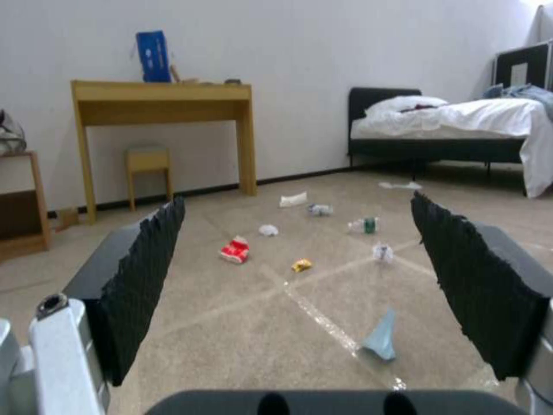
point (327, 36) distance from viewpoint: 3428 mm
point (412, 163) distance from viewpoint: 3417 mm
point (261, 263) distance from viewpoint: 1326 mm
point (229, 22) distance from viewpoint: 2865 mm
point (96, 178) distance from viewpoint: 2475 mm
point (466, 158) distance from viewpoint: 2495 mm
